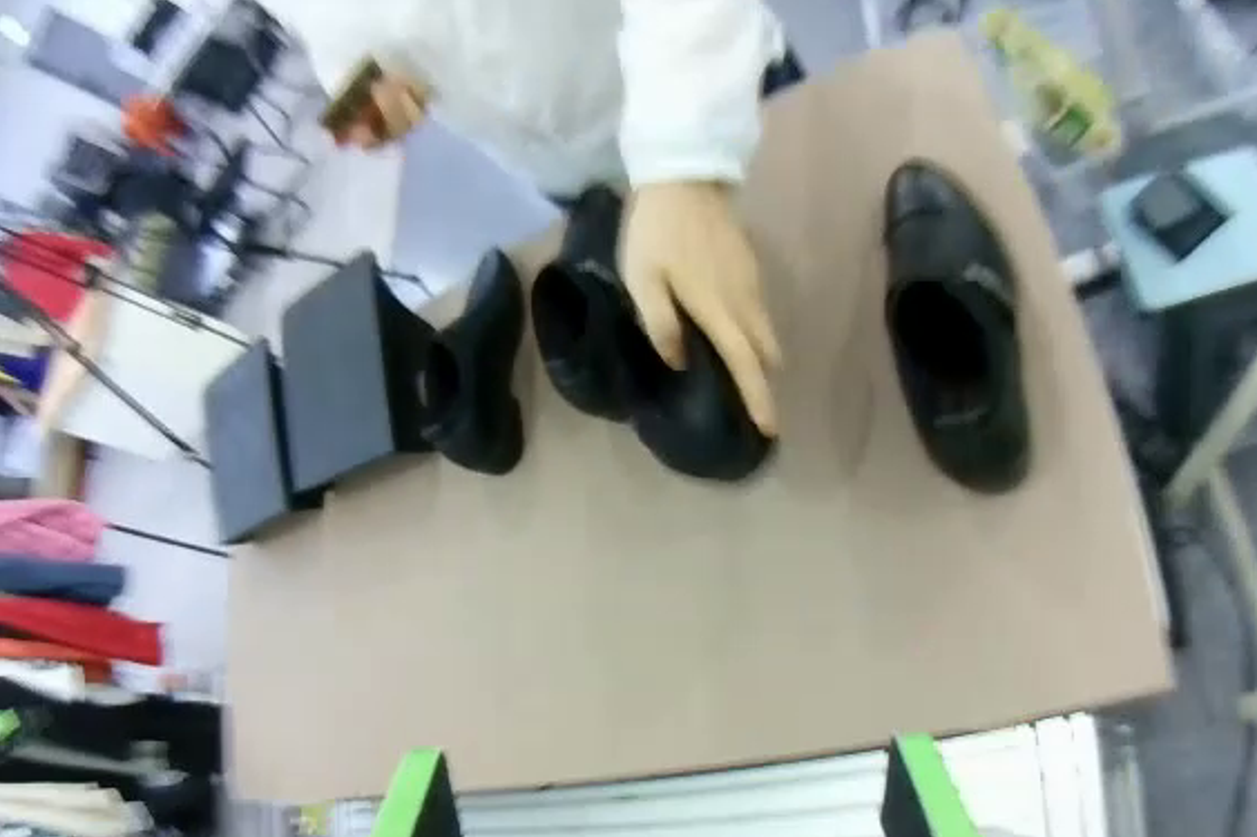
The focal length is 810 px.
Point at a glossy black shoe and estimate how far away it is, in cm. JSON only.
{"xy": [469, 411], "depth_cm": 75.0}
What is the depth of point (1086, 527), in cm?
47.5
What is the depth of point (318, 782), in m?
0.92
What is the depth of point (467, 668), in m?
0.80
